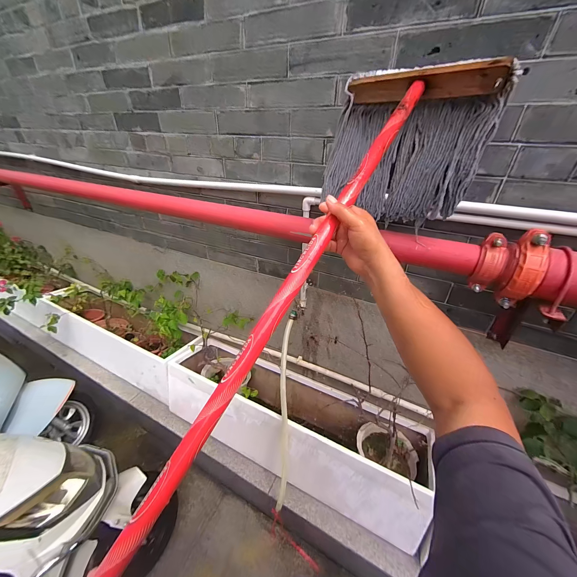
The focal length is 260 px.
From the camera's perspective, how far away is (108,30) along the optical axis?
897mm

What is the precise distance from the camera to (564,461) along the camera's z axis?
717mm

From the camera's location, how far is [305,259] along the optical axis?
0.360 meters

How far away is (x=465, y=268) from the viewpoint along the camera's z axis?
1.943 feet

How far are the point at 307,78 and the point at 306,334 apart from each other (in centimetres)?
89.0

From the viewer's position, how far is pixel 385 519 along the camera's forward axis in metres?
0.873

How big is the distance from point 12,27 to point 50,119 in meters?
0.329

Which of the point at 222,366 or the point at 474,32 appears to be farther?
the point at 222,366

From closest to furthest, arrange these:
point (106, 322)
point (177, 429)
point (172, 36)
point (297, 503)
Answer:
point (172, 36)
point (297, 503)
point (177, 429)
point (106, 322)

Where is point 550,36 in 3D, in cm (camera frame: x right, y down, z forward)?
(49.7, -47.9, 48.5)

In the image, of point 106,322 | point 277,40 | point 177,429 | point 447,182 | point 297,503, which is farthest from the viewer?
point 106,322

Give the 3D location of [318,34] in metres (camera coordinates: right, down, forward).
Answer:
(0.074, -0.635, 0.639)

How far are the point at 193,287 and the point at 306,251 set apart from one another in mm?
1105

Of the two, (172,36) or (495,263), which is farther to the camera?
(172,36)

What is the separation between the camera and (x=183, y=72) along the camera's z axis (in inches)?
32.89

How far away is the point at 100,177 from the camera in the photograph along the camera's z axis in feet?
4.379

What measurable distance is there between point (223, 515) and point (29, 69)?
2.255m

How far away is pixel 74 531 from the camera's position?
74.5 cm

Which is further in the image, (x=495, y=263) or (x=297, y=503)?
(x=297, y=503)

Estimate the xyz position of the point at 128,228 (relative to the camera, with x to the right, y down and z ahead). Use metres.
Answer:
(-0.895, -0.334, 1.430)

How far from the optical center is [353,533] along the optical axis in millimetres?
941

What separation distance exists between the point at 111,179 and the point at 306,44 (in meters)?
1.151

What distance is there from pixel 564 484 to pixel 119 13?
1.950 meters
